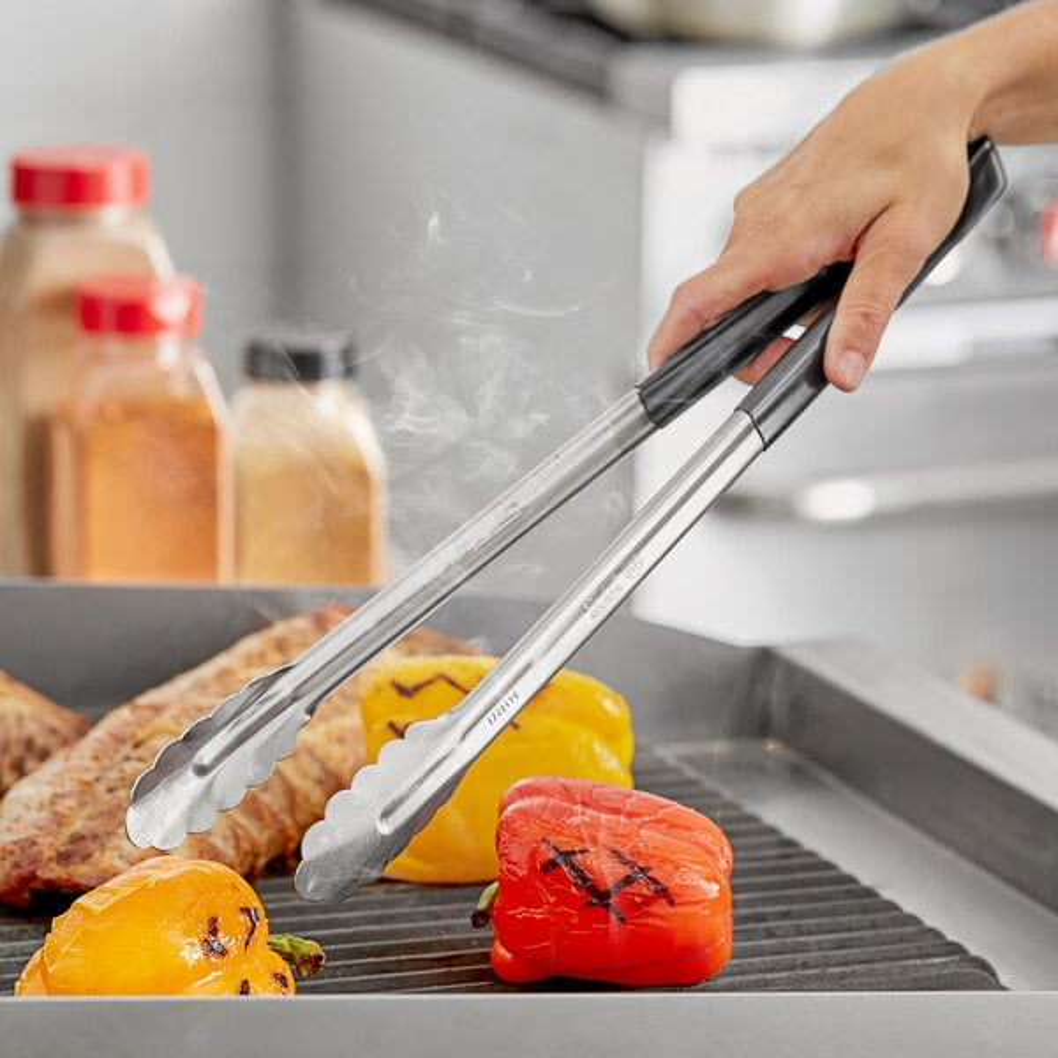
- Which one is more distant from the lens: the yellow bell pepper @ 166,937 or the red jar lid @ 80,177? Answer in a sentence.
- Ranking the yellow bell pepper @ 166,937 and the red jar lid @ 80,177 by depth, the farther comes out as the red jar lid.
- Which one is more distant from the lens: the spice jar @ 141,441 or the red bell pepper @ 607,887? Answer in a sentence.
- Ranking the spice jar @ 141,441 and the red bell pepper @ 607,887 by depth, the farther comes out as the spice jar.
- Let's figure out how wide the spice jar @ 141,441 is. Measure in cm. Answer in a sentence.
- Edge to edge, the spice jar @ 141,441 spans 7.9 centimetres.
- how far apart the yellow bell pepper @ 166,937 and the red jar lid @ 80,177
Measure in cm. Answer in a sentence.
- The estimated distance from the red jar lid @ 80,177 to the yellow bell pepper @ 166,937 is 58.5 centimetres.
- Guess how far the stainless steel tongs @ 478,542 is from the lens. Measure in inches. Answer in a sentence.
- From the viewpoint of this photo, the stainless steel tongs @ 478,542 is 46.5 inches away.
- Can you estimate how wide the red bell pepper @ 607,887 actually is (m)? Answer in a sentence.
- The estimated width of the red bell pepper @ 607,887 is 0.082 metres.
